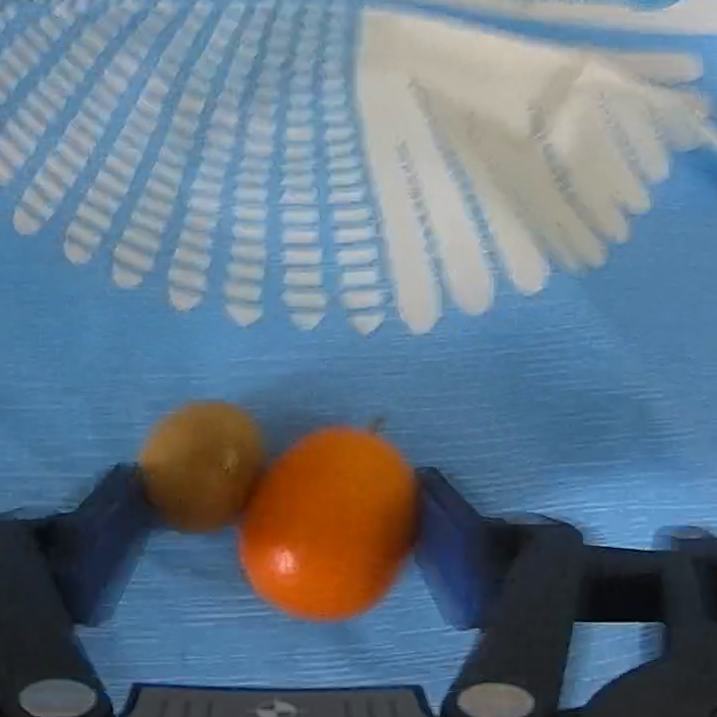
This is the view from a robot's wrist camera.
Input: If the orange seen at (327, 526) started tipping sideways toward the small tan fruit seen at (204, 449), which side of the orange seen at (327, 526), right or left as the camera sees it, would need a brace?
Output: left
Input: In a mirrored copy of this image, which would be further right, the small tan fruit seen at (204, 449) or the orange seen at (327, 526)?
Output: the small tan fruit
